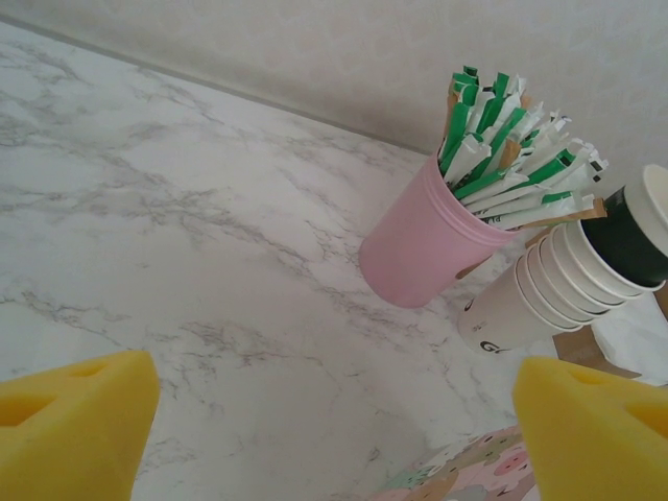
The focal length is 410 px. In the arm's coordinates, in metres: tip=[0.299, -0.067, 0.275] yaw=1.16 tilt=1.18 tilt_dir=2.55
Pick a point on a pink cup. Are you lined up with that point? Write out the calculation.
Pink cup: pixel (418, 245)
Going straight down, the gripper lands at: (194, 490)
Error right in the image ≈ 0.154 m
Error up in the image ≈ 0.202 m
Image right, in the arm's axes = (cos(yaw), sin(yaw)) = (cos(1.16), sin(1.16)) = (0.399, 0.917)
Image up, in the arm's axes = (-sin(yaw), cos(yaw)) = (-0.917, 0.399)
Move = error right · image right + error up · image up = 0.154 · (0.399, 0.917) + 0.202 · (-0.917, 0.399) = (-0.124, 0.222) m
Goal = tip + move = (0.299, -0.067) + (-0.124, 0.222) = (0.175, 0.155) m
Distance to move = √((-0.124)² + 0.222²) = 0.254 m
Lined up (within 0.02 m)? 0.254 ≥ 0.02, so no
